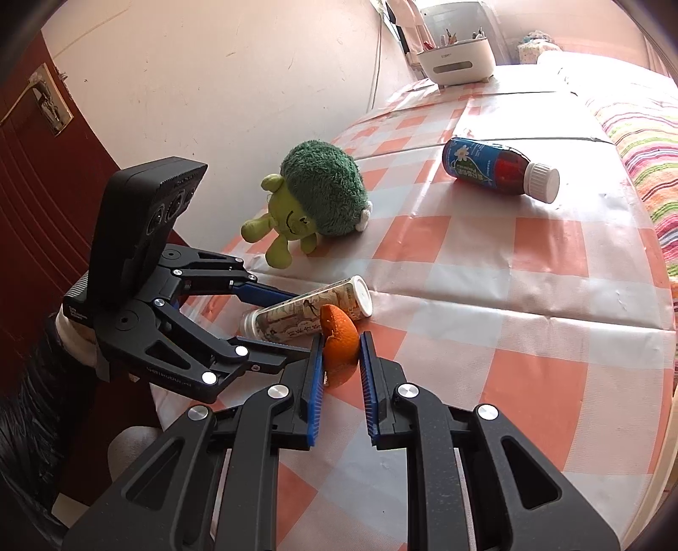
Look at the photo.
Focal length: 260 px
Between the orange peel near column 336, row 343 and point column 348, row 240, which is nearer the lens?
orange peel near column 336, row 343
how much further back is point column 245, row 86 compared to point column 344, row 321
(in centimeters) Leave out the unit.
44.4
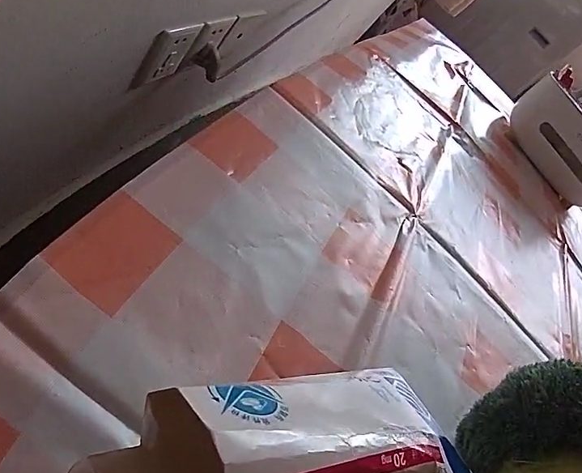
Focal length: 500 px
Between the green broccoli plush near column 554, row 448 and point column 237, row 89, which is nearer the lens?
green broccoli plush near column 554, row 448
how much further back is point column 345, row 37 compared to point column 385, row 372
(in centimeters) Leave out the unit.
108.7
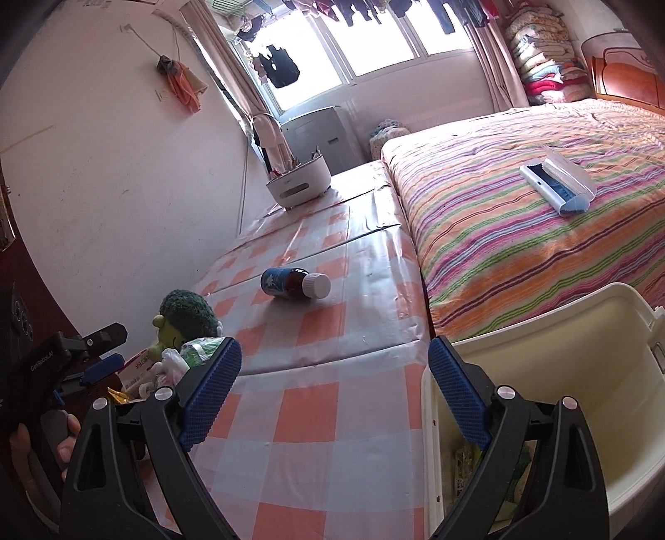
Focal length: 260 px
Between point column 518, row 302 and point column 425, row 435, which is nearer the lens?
point column 425, row 435
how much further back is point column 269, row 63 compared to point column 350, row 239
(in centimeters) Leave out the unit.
88.3
